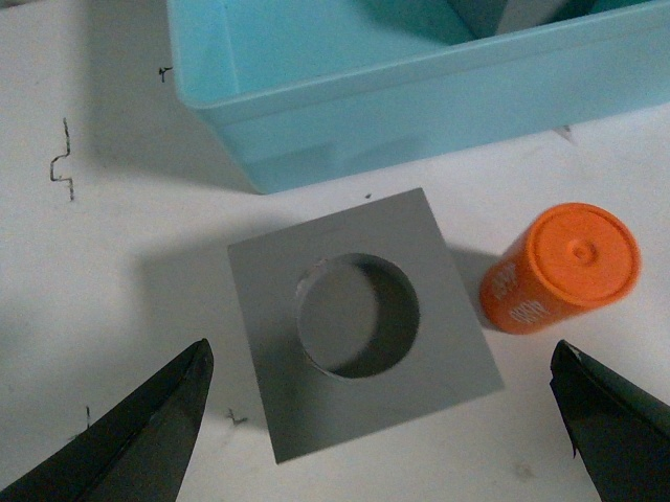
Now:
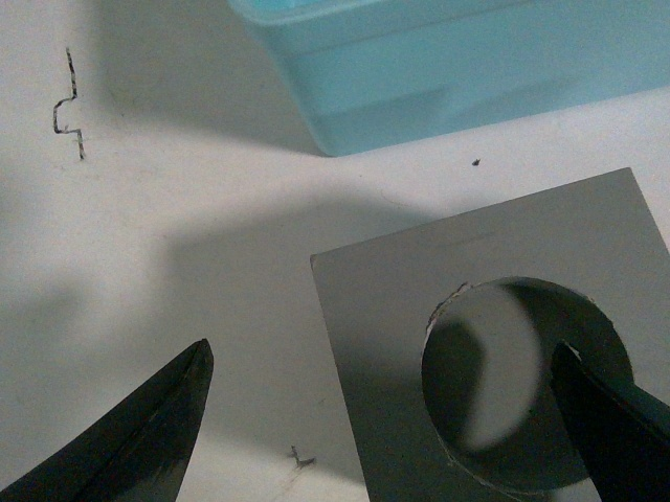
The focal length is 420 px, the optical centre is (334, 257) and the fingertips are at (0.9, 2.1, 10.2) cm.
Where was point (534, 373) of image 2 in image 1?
[374, 317]
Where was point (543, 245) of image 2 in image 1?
[369, 234]
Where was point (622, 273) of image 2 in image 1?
[414, 249]
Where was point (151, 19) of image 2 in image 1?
[129, 96]
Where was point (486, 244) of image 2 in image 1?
[334, 234]
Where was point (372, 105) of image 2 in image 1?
[283, 156]
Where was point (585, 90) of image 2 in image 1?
[437, 143]
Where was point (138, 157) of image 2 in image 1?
[116, 197]
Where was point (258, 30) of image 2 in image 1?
[195, 112]
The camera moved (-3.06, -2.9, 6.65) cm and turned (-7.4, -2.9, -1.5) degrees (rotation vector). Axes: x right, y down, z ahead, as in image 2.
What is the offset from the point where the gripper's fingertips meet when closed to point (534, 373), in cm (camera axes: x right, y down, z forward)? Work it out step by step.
Match in image 1: (374, 317)
Lens distortion: small
With the camera's turn undone = (374, 317) rotated by (7.4, 2.9, 1.5) degrees = (394, 264)
Parallax in x = 394 - 534 = -140 px
Pixels from centre = 394 - 334 = 60 px
Depth = (focal length × move right - pixels from centre × move ahead) / parallax = (420 × (-3.06) - 60 × 6.65) / (-140) = (-1285.2 - 399) / (-140) = -1684.2 / (-140) = 12.0 cm
Right of the camera = (x - centre x) × depth / focal length = (534 - 334) × 12.0 / 420 = 5.7 cm
Down from the camera = (y - centre y) × depth / focal length = (373 - 257) × 12.0 / 420 = 3.3 cm
Offset = (right, down, depth) - fingertips = (5.7, 3.3, 12.0) - (0.9, 2.1, 10.2) = (4.8, 1.2, 1.8) cm
Between the fingers? no
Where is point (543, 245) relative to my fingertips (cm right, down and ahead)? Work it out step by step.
Match in image 1: (369, 234)
Lens distortion: small
With the camera's turn undone = (369, 234) rotated by (7.4, 2.9, 1.5) degrees = (393, 180)
Parallax in x = 393 - 543 = -150 px
Pixels from centre = 393 - 334 = 59 px
Depth = (focal length × move right - pixels from centre × move ahead) / parallax = (420 × (-3.06) - 59 × 6.65) / (-150) = (-1285.2 - 392.35) / (-150) = -1677.55 / (-150) = 11.2 cm
Right of the camera = (x - centre x) × depth / focal length = (543 - 334) × 11.2 / 420 = 5.6 cm
Down from the camera = (y - centre y) × depth / focal length = (245 - 257) × 11.2 / 420 = -0.3 cm
Offset = (right, down, depth) - fingertips = (5.6, -0.3, 11.2) - (0.9, 2.1, 10.2) = (4.7, -2.4, 1.0) cm
Between the fingers? no
